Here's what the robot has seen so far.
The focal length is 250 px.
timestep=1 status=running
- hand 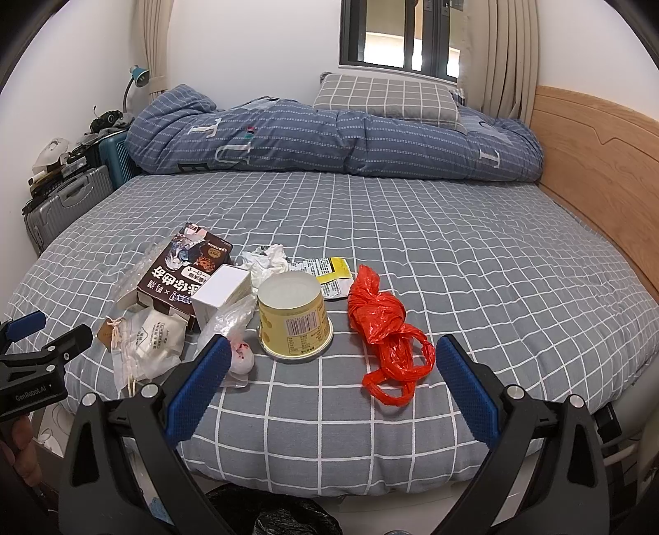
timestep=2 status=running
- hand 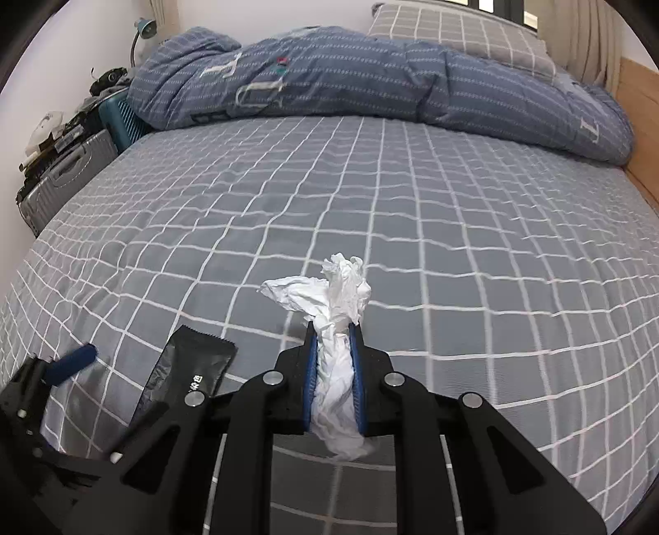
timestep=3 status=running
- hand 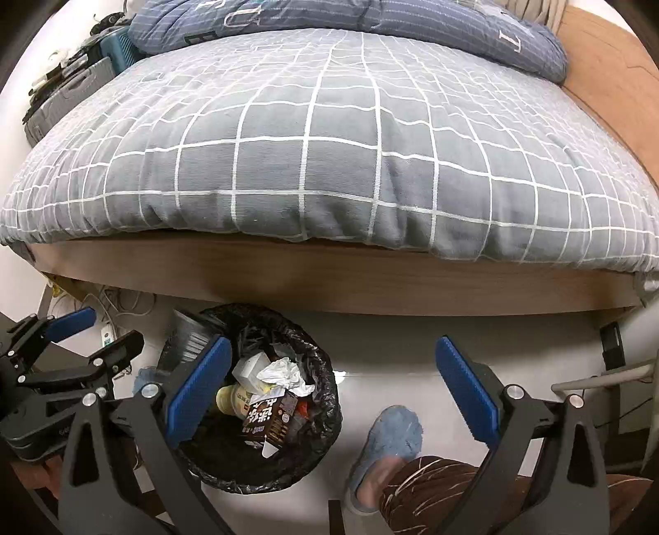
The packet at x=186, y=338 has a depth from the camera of 33.1 cm.
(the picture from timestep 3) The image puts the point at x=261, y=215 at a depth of 16.4 cm.
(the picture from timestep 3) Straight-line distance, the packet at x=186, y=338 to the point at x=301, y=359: 18.5 cm.
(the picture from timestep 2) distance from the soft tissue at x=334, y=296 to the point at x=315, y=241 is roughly 12.0 cm
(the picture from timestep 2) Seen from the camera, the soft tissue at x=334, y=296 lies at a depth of 11.8 cm.
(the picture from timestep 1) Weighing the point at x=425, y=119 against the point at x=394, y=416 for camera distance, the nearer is the point at x=394, y=416.
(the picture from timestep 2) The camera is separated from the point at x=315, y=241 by 23.1 cm.
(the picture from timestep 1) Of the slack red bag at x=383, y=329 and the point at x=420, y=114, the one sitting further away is the point at x=420, y=114.
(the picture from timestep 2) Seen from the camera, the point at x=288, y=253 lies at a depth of 22.2 cm.
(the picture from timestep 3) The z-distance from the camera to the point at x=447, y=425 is 48.9 cm.
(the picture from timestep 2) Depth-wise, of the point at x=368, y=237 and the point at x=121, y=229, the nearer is the point at x=368, y=237.
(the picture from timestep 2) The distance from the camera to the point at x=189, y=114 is 60.1 cm.
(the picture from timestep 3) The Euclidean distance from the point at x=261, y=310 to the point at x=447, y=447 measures 54.7 cm.
